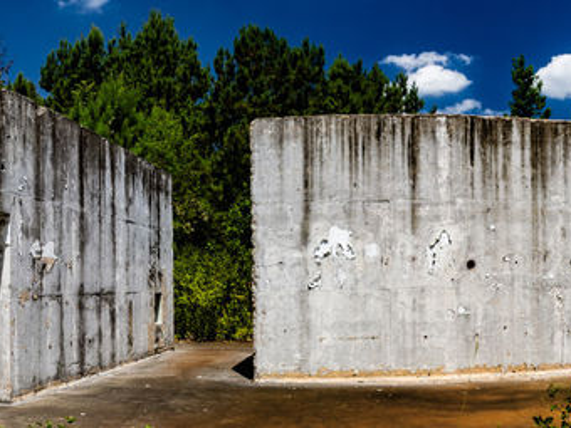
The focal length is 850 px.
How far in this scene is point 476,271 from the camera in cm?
1133

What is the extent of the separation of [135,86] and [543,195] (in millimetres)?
18642

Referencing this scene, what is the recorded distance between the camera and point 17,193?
34.8ft

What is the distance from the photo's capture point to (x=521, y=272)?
11425 mm

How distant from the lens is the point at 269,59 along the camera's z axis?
26.4 m

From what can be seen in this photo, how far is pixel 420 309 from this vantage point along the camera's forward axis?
36.9 feet

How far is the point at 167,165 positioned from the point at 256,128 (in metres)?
13.3

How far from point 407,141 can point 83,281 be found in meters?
5.02

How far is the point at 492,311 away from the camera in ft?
37.1

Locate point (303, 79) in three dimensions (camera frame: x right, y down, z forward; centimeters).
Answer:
(58, -409, 2601)

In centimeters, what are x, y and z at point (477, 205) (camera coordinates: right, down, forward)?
(263, -12, 1136)

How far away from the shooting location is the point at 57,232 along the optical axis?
38.6 ft

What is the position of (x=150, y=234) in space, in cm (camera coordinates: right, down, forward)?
(-239, 36, 1602)

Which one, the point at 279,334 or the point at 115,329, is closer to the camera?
the point at 279,334

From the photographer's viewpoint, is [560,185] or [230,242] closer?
[560,185]

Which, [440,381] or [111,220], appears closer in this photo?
[440,381]

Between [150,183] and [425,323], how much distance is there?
22.3ft

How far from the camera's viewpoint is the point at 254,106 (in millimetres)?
25730

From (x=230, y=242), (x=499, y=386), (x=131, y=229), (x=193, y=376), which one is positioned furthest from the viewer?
(x=230, y=242)

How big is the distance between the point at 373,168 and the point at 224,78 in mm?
16562

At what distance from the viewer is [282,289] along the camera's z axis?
37.2 feet

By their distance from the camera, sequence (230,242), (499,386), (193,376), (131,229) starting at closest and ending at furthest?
(499,386) < (193,376) < (131,229) < (230,242)

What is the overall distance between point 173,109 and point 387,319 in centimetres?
1762
